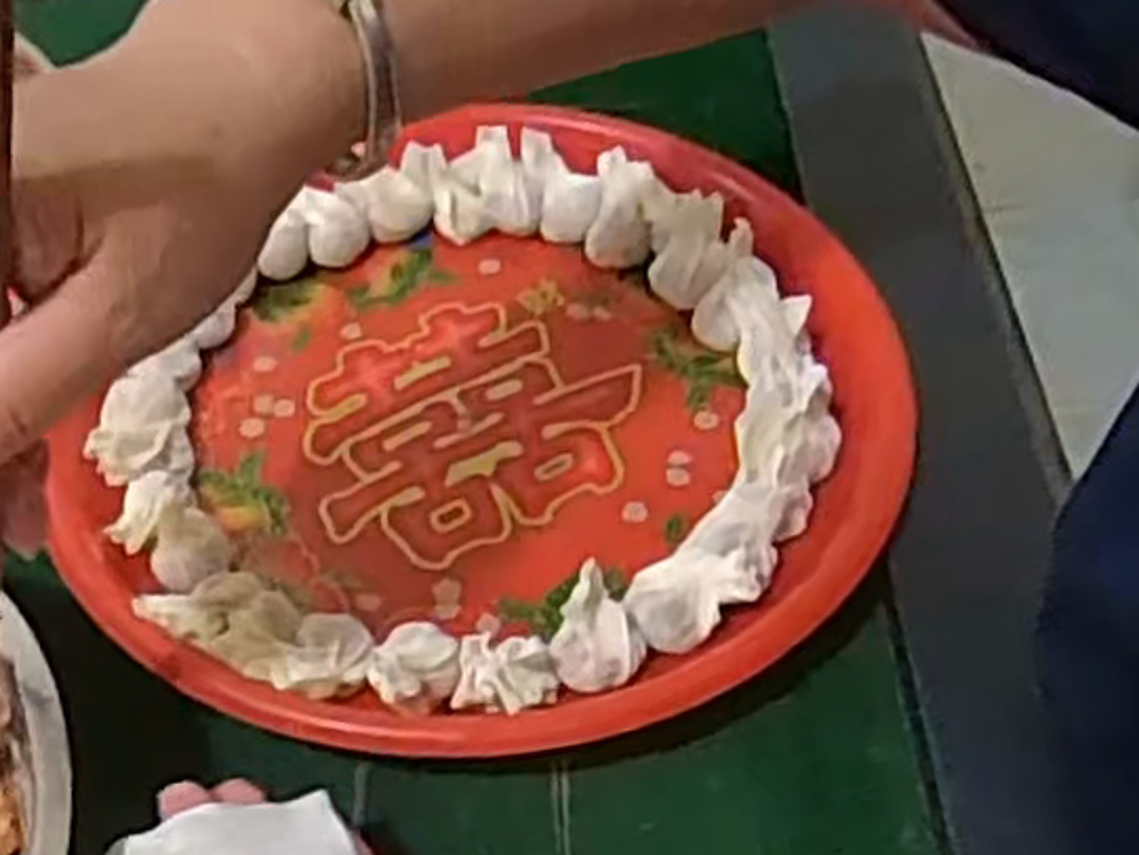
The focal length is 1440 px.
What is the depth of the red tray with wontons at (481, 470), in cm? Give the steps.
Edge pixels: (53, 437), (915, 437)
Real size ≈ 29.4 cm
Size in the image = 915 − 53 = 862 px
Depth = focal length × real size / size in the image = 1440 × 29.4 / 862 = 49.1 cm
